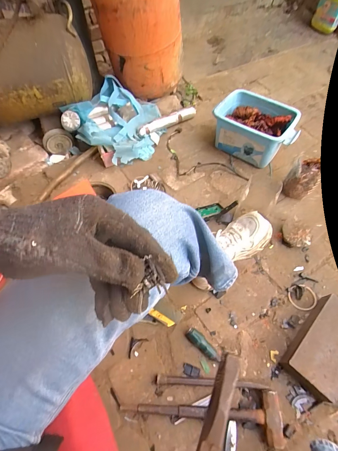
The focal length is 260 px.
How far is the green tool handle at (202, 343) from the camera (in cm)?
64.9
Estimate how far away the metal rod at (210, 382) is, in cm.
59.4
